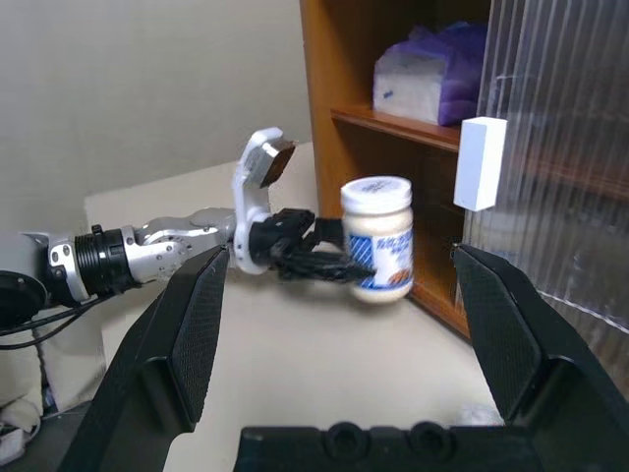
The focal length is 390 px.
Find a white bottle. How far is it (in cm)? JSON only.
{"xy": [376, 202], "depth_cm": 29.4}
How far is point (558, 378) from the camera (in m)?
0.067
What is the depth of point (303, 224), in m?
0.341
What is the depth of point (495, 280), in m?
0.085
